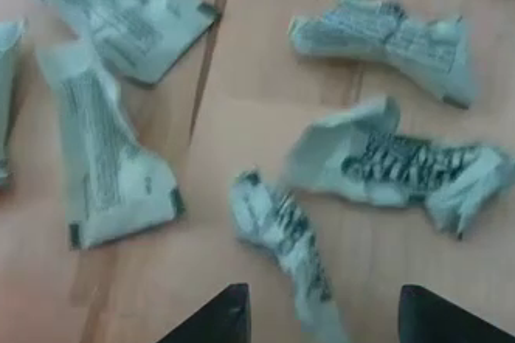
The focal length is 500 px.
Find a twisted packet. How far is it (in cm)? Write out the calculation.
Pixel: (289, 239)
Opposite edges: (239, 176), (349, 341)
Apparent size = √((349 - 239)² + (341 - 176)²) = 198 px
True size ≈ 4.8 cm
Depth = focal length × true size / apparent size = 500 × 4.8 / 198 = 12.1 cm
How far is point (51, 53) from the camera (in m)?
0.143
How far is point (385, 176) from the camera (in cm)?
12.2
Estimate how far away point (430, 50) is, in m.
0.121
